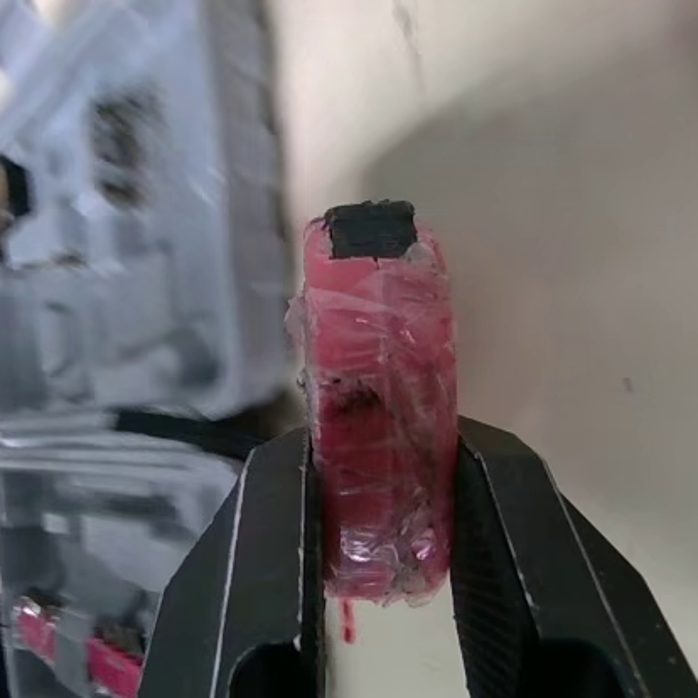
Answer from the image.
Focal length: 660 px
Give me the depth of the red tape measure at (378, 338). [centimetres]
7.7 centimetres.
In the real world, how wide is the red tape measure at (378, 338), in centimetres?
1.8 centimetres.
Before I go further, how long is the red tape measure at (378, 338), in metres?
0.052 metres.
